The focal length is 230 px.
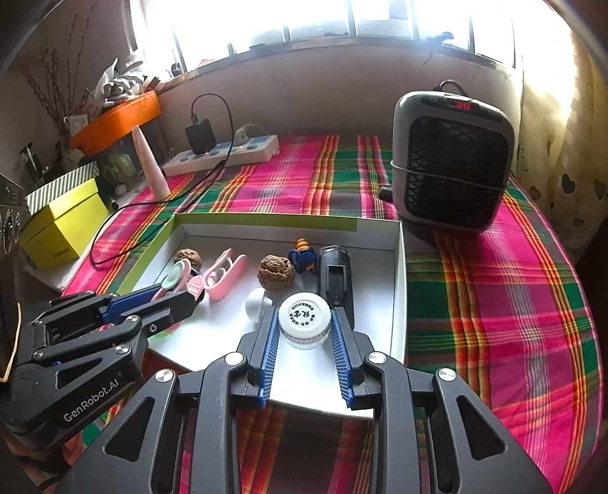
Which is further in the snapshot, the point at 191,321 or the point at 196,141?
the point at 196,141

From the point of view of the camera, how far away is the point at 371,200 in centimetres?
25.2

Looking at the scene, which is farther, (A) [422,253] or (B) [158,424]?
(A) [422,253]

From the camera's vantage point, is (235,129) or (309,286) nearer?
(309,286)

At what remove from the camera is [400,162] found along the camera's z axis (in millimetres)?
184

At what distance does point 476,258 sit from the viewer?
0.591 ft

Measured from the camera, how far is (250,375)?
73mm

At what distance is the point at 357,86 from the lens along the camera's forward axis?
389 millimetres

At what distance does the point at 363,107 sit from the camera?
41.9cm

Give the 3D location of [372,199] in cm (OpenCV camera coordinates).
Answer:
(8.0, -6.3, 25.3)

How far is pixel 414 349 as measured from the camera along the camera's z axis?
14.0 cm

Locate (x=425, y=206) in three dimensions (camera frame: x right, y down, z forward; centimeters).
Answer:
(11.5, -4.5, 19.4)

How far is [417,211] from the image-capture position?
202 mm

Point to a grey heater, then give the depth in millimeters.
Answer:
[452,159], 154 millimeters

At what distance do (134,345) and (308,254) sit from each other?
0.142 metres

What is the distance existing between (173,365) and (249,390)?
13.0 cm

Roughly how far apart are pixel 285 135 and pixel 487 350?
1.789 ft

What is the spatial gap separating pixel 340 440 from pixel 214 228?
0.227 m
